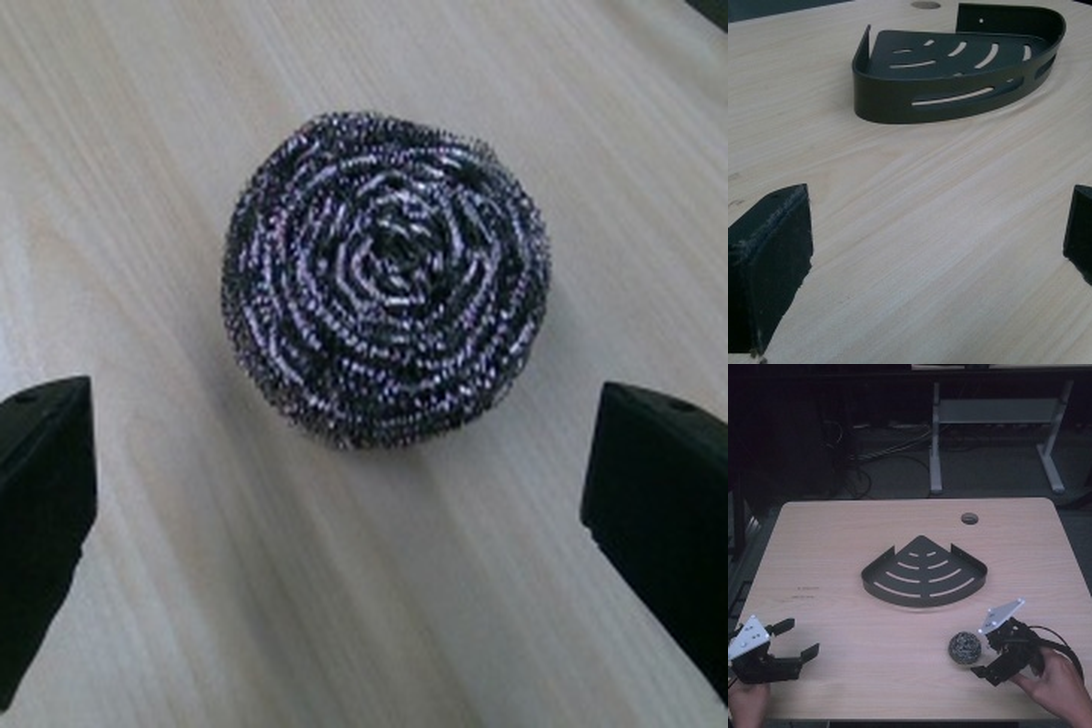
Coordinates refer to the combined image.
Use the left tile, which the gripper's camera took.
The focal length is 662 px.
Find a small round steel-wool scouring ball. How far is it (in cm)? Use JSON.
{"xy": [386, 268], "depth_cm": 11.2}
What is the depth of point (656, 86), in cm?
15.9
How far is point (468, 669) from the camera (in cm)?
13.3
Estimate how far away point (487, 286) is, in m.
0.111
